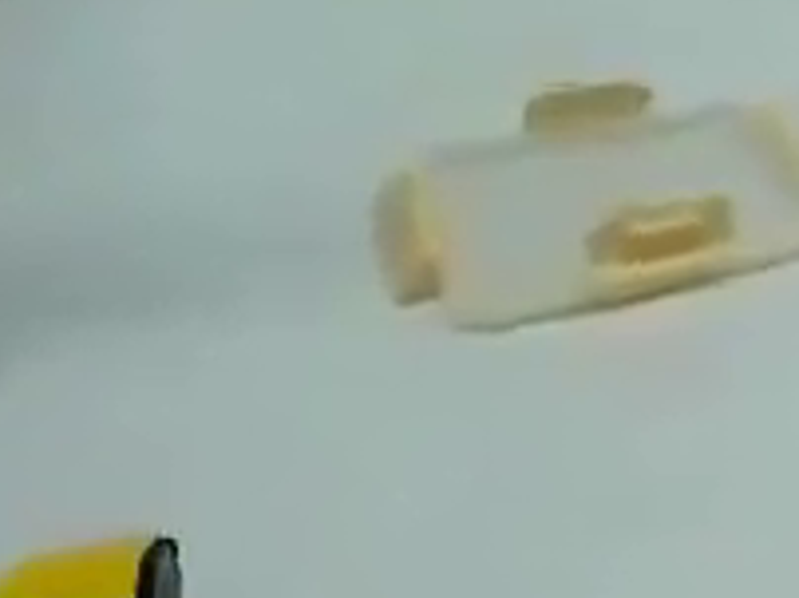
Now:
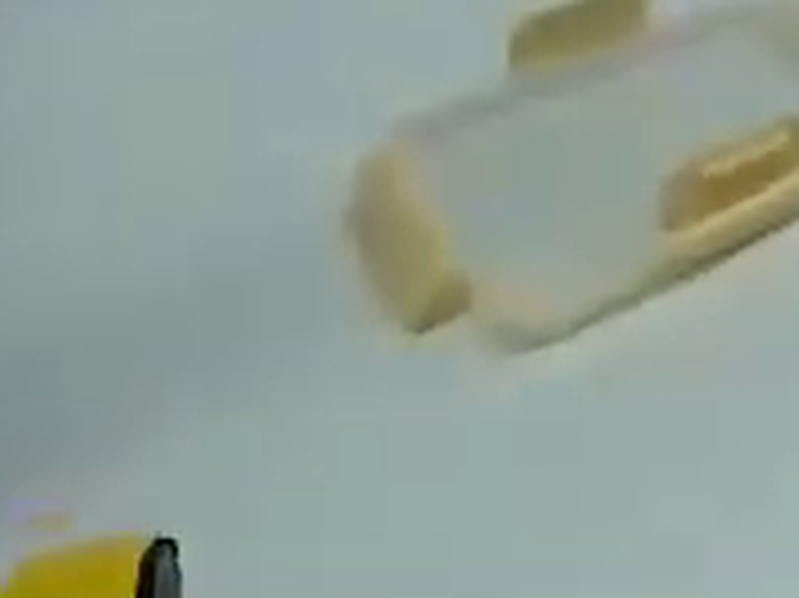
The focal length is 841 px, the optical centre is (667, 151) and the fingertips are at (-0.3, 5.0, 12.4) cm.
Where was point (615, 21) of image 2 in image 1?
[616, 106]
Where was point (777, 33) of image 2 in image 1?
[745, 134]
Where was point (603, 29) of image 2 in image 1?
[605, 110]
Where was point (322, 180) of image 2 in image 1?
[358, 181]
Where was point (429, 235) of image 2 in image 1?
[423, 238]
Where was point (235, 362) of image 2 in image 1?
[262, 298]
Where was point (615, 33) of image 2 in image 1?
[614, 115]
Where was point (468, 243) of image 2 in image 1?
[451, 249]
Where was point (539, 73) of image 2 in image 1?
[546, 134]
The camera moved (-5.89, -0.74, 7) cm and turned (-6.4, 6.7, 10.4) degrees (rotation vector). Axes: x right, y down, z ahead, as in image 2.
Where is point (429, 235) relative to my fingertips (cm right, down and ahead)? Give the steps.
In image 1: (423, 238)
Lens distortion: small
With the camera's turn undone = (423, 238) rotated by (6.4, -6.7, -10.4) degrees = (327, 199)
Disparity in x = 327 - 429 = -102 px
Pixels from centre = 327 - 667 = -340 px
Depth = (focal length · move right - pixels from centre · move ahead) / disparity = (841 · (-5.89) - (-340) · 7) / (-102) = (-4953.49 - (-2380)) / (-102) = -2573.49 / (-102) = 25.2 cm
Right of the camera ≈ -7.4 cm
Down from the camera ≈ 2.6 cm
From the fingertips = (right, down, depth) - fingertips = (-7.4, 2.6, 25.2) - (-0.3, 5.0, 12.4) = (-7.1, -2.4, 12.8) cm
Between the fingers? no
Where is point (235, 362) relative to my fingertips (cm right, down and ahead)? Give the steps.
In image 1: (262, 298)
Lens distortion: noticeable, but triangulation still works here
With the camera's turn undone = (262, 298) rotated by (6.4, -6.7, -10.4) degrees = (170, 292)
Disparity in y = 292 - 362 = -70 px
Pixels from centre = 292 - 151 = 141 px
Depth = (focal length · move down - pixels from centre · move ahead) / disparity = (841 · (-0.74) - 141 · 7) / (-70) = (-622.34 - 987) / (-70) = -1609.34 / (-70) = 23.0 cm
Right of the camera ≈ -13.4 cm
Down from the camera ≈ 6.5 cm
From the fingertips = (right, down, depth) - fingertips = (-13.4, 6.5, 23.0) - (-0.3, 5.0, 12.4) = (-13.1, 1.5, 10.6) cm
Between the fingers? no
